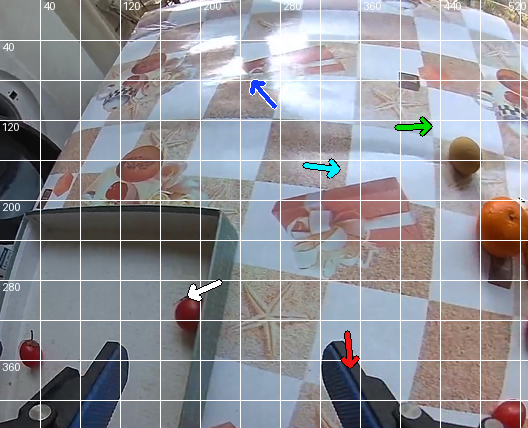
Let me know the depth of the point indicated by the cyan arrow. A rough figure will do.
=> 23cm
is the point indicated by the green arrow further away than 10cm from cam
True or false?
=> true
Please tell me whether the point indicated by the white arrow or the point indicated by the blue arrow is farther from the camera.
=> the point indicated by the blue arrow
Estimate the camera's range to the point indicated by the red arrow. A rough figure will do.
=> 9cm
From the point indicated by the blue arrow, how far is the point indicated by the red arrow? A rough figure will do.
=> 27cm
